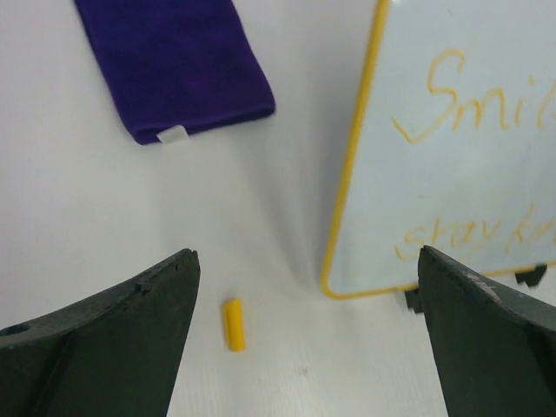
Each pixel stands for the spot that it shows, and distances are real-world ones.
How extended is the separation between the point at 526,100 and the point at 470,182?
0.071 meters

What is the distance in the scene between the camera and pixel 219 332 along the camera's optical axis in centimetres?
31.5

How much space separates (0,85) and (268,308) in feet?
0.981

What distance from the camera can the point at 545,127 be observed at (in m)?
0.274

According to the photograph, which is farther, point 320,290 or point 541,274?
point 541,274

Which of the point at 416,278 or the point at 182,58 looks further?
the point at 182,58

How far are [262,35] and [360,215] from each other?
26.9 cm

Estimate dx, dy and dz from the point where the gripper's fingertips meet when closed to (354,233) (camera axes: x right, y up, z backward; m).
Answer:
(0.048, 0.000, -0.136)

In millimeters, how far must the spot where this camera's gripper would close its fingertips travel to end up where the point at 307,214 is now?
223

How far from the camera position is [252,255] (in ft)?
1.124

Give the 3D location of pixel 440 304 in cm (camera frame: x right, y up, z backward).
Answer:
(5.3, -3.1, -11.6)

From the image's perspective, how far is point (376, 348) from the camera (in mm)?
342

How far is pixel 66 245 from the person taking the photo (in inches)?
12.21

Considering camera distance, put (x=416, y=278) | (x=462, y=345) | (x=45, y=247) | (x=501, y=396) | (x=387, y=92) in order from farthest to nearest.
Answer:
1. (x=416, y=278)
2. (x=45, y=247)
3. (x=387, y=92)
4. (x=462, y=345)
5. (x=501, y=396)

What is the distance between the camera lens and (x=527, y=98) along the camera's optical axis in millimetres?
250

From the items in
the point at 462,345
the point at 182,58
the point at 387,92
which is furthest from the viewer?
the point at 182,58

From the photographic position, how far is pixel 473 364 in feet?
0.307

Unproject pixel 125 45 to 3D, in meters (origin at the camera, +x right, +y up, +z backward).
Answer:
(-0.144, 0.155, -0.369)

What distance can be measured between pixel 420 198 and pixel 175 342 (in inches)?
8.64

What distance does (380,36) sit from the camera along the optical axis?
20.2cm

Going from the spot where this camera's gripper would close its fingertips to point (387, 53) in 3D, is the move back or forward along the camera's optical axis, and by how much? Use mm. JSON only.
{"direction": "forward", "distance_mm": 59}

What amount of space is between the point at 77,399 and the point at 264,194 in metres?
0.296

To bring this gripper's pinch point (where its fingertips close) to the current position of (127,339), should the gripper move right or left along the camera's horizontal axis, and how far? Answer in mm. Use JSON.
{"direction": "left", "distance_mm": 48}

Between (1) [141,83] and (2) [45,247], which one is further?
(1) [141,83]

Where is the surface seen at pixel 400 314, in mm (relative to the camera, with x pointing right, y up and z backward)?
(120, -104, -359)

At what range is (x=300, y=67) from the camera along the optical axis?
0.430 meters

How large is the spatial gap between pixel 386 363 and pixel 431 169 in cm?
18.7
